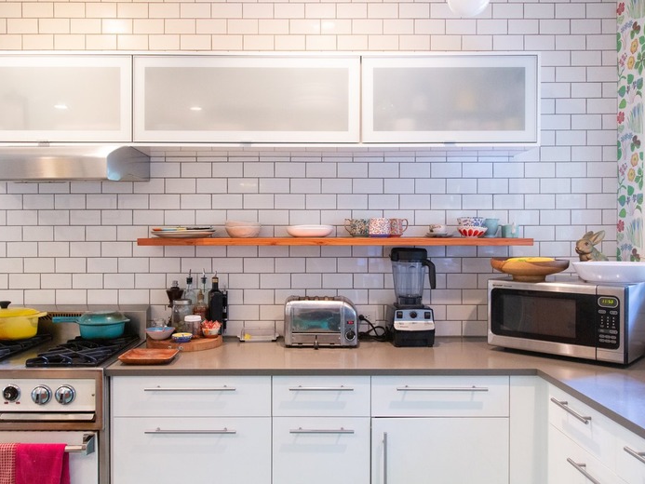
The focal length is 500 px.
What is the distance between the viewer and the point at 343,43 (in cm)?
275

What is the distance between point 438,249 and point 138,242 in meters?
1.64

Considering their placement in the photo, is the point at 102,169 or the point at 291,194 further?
the point at 291,194

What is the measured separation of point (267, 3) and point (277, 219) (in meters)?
1.20

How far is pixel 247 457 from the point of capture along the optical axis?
7.10 ft

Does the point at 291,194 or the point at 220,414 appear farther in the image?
the point at 291,194

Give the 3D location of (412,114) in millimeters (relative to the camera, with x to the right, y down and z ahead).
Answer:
(443, -629, 2449)

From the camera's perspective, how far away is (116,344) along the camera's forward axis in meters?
2.48

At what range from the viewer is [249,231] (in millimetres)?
2612

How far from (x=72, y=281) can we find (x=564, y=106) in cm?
295

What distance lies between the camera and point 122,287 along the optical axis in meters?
2.79

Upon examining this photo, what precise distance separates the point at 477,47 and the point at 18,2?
8.44 feet

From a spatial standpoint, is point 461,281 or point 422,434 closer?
point 422,434

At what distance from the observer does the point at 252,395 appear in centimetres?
217

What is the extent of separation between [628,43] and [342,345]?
7.28 feet

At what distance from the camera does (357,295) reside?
9.28 ft

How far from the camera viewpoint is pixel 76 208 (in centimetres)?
278

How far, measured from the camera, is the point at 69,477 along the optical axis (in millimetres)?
2057

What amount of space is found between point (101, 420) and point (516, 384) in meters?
1.80

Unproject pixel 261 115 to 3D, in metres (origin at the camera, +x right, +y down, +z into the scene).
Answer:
(-0.30, -0.62, 2.43)

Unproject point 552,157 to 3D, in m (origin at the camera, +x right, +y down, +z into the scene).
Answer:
(1.30, -0.48, 2.84)
